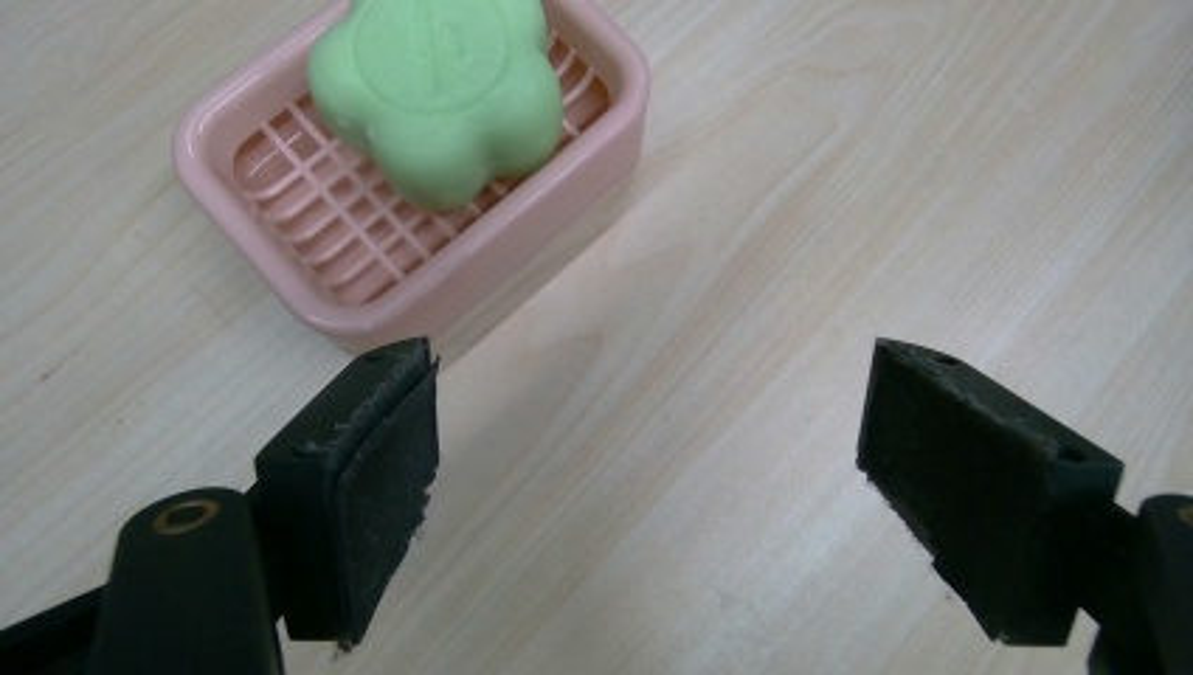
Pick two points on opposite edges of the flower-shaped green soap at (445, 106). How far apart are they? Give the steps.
Physical size ≈ 6.1 cm
Opposite edges: (319, 106), (564, 106)
Apparent size = 564 − 319 = 245 px
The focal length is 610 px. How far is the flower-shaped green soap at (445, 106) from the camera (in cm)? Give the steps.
Distance from the camera = focal length × physical size ÷ apparent size = 610 × 6.1 ÷ 245 = 15.2 cm
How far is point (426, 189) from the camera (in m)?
0.157
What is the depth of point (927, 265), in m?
0.204
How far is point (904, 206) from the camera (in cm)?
20.8
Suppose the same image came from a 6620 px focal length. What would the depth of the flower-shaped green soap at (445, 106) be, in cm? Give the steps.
Distance from the camera = focal length × physical size ÷ apparent size = 6620 × 6.1 ÷ 245 = 164.8 cm
